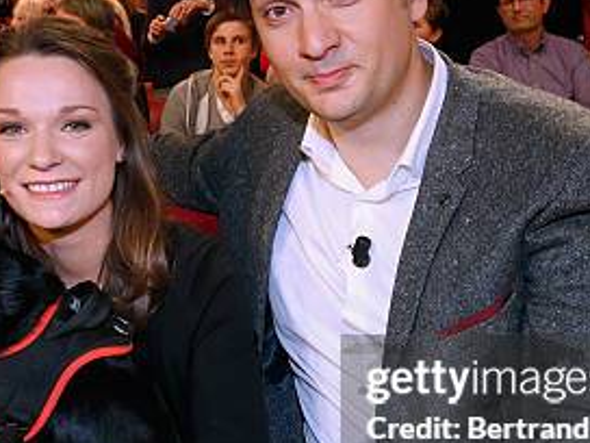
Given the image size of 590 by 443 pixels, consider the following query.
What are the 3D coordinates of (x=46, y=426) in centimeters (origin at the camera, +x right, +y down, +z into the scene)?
(-39, 32, 150)

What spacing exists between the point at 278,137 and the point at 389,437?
0.64 m

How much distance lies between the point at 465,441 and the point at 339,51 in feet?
2.11

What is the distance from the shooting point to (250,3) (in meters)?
1.76

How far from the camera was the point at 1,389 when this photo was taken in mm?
1451

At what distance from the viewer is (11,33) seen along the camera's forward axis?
1.66 m

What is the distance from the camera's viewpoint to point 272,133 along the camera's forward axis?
1.93 m

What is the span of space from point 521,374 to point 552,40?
3.98 metres

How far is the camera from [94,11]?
455 cm

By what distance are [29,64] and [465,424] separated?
35.8 inches

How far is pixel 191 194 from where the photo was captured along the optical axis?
2.10m

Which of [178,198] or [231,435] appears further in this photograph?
[178,198]

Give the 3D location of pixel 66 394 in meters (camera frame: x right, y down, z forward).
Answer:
(-0.36, 0.27, 1.50)

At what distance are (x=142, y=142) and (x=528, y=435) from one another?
0.80m

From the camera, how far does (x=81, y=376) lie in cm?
151

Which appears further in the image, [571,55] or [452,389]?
[571,55]

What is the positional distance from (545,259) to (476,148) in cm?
21

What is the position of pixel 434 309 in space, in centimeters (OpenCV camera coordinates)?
(21, 13, 150)

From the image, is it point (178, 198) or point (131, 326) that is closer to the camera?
point (131, 326)

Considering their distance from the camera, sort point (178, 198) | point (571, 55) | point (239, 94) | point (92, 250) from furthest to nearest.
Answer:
point (571, 55), point (239, 94), point (178, 198), point (92, 250)

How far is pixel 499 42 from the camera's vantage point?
5.16 metres

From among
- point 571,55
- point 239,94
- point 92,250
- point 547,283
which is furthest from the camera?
point 571,55

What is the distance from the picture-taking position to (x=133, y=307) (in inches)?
63.9
